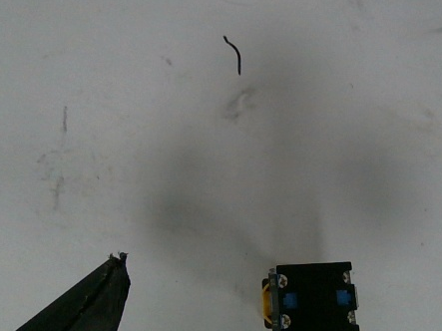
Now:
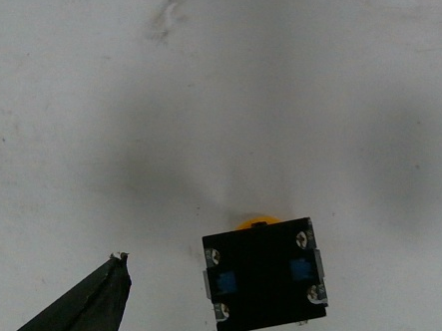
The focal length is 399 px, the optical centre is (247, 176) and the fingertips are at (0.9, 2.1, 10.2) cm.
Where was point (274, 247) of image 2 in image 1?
[326, 279]
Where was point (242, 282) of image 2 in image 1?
[302, 302]
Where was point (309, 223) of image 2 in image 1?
[351, 266]
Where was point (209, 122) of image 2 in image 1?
[262, 186]
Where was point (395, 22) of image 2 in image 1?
[411, 131]
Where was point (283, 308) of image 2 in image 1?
[330, 325]
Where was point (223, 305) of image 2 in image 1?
[287, 316]
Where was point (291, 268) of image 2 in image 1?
[337, 296]
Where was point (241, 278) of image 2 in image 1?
[301, 299]
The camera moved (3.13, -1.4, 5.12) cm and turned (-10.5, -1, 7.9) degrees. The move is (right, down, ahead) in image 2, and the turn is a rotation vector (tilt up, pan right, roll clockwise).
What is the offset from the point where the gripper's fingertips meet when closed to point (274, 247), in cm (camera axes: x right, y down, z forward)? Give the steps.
Same point in image 1: (326, 279)
Lens distortion: small
With the camera's turn undone = (326, 279) rotated by (10.5, 1, -7.9) degrees = (339, 192)
Parallax in x = 339 - 274 = 65 px
Pixels from centre = 339 - 247 = 92 px
Depth = (focal length * move right - pixels from centre * move ahead) / parallax = (399 * 3.13 - 92 * 5.12) / 65 = (1248.87 - 471.04) / 65 = 777.83 / 65 = 12.0 cm
Right of the camera = (x - centre x) * depth / focal length = (274 - 247) * 12.0 / 399 = 0.8 cm
Down from the camera = (y - centre y) * depth / focal length = (247 - 176) * 12.0 / 399 = 2.1 cm
From the fingertips = (right, down, depth) - fingertips = (0.8, 2.1, 12.0) - (0.9, 2.1, 10.2) = (-0.1, 0.0, 1.8) cm
Between the fingers? no
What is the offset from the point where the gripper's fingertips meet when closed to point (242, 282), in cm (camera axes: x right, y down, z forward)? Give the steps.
Same point in image 1: (302, 302)
Lens distortion: small
With the camera's turn undone = (302, 302) rotated by (10.5, 1, -7.9) degrees = (318, 217)
Parallax in x = 318 - 242 = 76 px
Pixels from centre = 318 - 247 = 71 px
Depth = (focal length * move right - pixels from centre * move ahead) / parallax = (399 * 3.13 - 71 * 5.12) / 76 = (1248.87 - 363.52) / 76 = 885.35 / 76 = 11.6 cm
Right of the camera = (x - centre x) * depth / focal length = (242 - 247) * 11.6 / 399 = -0.1 cm
Down from the camera = (y - centre y) * depth / focal length = (282 - 176) * 11.6 / 399 = 3.1 cm
From the fingertips = (right, down, depth) - fingertips = (-0.1, 3.1, 11.6) - (0.9, 2.1, 10.2) = (-1.0, 1.0, 1.4) cm
Between the fingers? maybe
